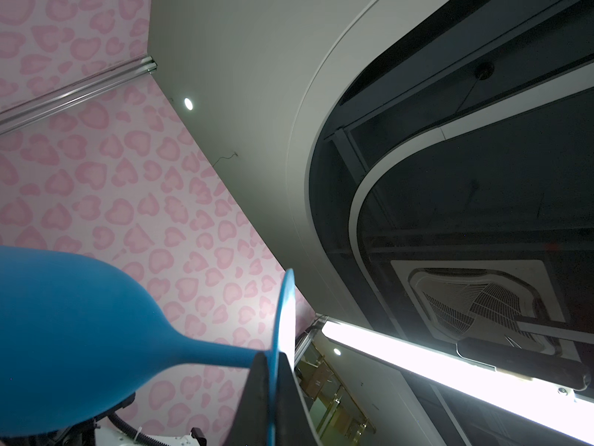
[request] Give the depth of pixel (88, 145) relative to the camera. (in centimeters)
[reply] Maybe 60.9 centimeters.
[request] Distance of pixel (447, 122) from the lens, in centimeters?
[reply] It's about 144.0 centimeters away.
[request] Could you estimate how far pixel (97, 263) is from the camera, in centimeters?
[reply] I'd estimate 11.6 centimeters.
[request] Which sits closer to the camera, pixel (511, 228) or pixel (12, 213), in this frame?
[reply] Pixel (12, 213) is the nearer one.
